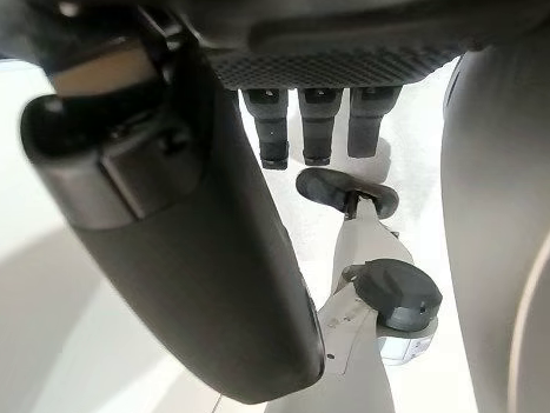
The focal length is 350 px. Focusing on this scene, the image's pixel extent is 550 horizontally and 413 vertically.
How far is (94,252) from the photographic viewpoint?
6.0cm

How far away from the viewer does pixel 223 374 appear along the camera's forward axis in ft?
0.252

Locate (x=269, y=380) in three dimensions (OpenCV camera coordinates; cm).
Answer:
(-0.1, 4.1, 8.1)

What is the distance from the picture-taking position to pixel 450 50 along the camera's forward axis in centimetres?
6.7

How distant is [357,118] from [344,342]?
21.4 centimetres

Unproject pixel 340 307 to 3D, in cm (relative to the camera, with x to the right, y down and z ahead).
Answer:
(6.7, 10.2, 35.1)

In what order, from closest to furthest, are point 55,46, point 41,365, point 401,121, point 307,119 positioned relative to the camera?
point 55,46 < point 307,119 < point 41,365 < point 401,121

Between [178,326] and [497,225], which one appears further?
[497,225]

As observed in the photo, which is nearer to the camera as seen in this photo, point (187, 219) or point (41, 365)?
point (187, 219)

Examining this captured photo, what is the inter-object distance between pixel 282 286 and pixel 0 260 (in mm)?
314

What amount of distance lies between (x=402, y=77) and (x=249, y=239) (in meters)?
0.051

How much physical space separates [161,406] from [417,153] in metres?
0.572

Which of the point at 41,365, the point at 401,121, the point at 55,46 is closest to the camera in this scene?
the point at 55,46

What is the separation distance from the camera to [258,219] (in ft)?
0.213

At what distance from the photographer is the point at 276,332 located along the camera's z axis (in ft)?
0.245

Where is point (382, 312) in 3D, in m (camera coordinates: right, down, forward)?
(0.108, 0.106, 0.347)

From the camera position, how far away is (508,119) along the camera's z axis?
0.097 m

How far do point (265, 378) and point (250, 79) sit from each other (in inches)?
2.74

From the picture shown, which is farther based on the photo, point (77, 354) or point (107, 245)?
point (77, 354)

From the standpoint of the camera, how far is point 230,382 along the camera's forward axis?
0.261ft

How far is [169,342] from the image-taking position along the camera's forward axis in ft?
0.233

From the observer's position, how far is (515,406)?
0.110m

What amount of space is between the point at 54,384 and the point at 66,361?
2.0 centimetres
